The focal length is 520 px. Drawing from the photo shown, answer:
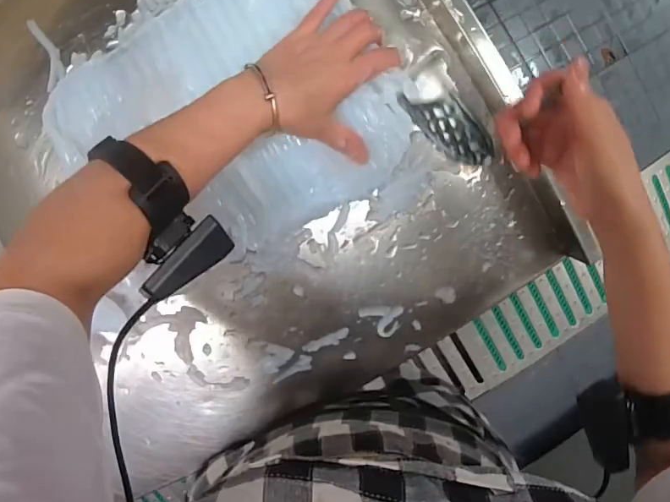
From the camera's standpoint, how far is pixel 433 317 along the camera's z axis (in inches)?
19.22

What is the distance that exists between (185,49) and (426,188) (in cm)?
25.5

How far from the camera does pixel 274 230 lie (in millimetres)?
466

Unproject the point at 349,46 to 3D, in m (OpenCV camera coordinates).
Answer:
(0.010, -0.164, 0.398)

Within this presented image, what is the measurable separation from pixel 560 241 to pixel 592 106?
0.222 m

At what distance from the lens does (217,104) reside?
0.350 meters

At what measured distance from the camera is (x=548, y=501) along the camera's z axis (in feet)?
0.783

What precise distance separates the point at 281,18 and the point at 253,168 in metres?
0.136

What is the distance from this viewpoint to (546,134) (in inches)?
13.02

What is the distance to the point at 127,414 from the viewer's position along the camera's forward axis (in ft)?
1.623

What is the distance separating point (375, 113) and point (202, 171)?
0.166m

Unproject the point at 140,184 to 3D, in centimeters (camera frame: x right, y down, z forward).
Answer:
(-11.8, -3.8, 29.8)

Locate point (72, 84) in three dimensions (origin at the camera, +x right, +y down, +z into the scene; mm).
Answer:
(-256, -153, 437)

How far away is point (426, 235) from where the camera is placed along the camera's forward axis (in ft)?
1.558

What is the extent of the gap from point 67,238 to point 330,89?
232 mm

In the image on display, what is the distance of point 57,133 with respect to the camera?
0.444 metres

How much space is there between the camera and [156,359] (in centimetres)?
48.9
